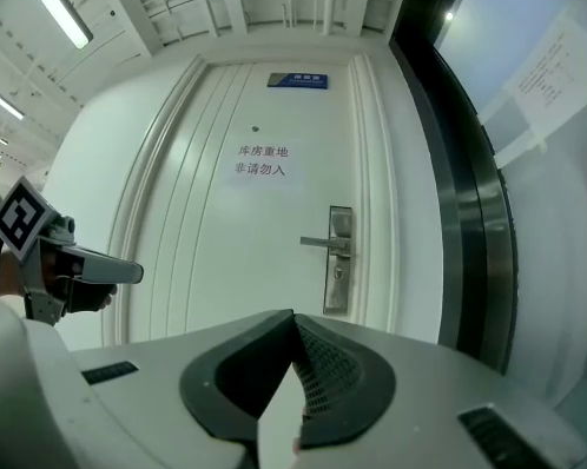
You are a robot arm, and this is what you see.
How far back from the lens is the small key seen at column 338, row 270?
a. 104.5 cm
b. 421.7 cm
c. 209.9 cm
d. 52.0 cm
d
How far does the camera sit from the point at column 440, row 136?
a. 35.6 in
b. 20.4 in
b
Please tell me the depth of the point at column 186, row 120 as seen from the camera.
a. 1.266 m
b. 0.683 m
b
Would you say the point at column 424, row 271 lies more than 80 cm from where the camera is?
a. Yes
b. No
b
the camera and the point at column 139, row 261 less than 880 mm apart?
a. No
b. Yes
b
